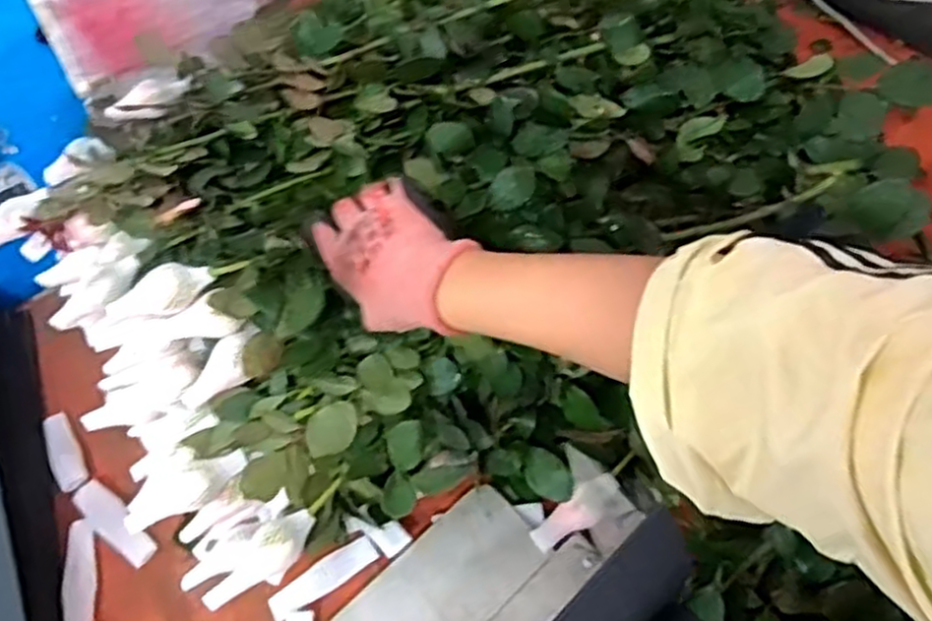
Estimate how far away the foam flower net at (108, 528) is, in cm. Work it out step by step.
Opposite edges: (82, 485), (144, 564)
Actual size ~ 8.5 cm
Size in pixels = sqrt((144 - 82)**2 + (564 - 485)**2) = 100 px
Focal length ~ 730 px
Depth = focal length * actual size / size in pixels = 730 * 8.5 / 100 = 62.0 cm
